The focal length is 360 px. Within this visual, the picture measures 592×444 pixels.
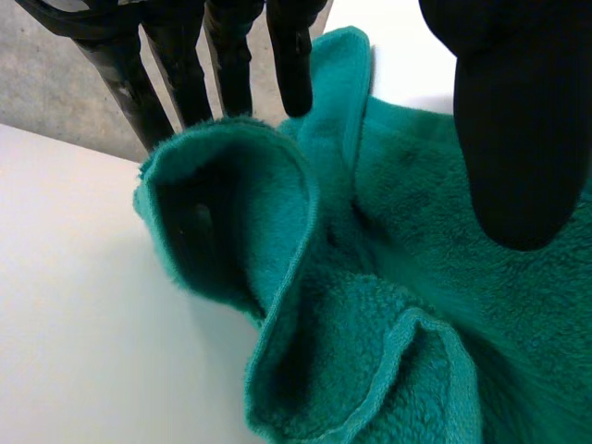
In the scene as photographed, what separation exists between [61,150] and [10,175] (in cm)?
7.1

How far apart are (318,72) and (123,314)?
0.866 ft

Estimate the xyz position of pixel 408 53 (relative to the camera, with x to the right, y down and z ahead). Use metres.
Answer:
(0.073, -0.113, 0.236)

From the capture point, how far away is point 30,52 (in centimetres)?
43.8

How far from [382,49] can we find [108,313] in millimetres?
315

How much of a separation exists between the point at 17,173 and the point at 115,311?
21.9 centimetres

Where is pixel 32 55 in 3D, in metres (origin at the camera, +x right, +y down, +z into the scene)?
(-0.323, -0.207, 0.440)

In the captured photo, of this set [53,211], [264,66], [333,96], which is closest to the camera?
[333,96]

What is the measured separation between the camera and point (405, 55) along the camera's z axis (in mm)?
238

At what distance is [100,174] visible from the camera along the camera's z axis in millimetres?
446

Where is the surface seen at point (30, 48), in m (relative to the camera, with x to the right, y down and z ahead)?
(-0.323, -0.215, 0.437)

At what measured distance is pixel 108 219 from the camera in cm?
40.2

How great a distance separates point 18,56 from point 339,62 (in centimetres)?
41.2

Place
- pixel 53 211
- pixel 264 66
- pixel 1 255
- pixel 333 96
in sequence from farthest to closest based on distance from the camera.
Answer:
pixel 264 66, pixel 53 211, pixel 1 255, pixel 333 96

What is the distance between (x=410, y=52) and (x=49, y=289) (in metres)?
0.34

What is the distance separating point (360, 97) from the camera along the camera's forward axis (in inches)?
10.09

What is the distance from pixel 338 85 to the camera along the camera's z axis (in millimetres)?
270

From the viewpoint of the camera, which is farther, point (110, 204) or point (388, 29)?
point (110, 204)

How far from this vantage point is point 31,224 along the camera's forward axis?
0.36 m

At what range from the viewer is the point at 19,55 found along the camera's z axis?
43.8 cm

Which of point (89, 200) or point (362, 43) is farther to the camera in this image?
point (89, 200)

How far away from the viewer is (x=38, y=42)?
0.44 m
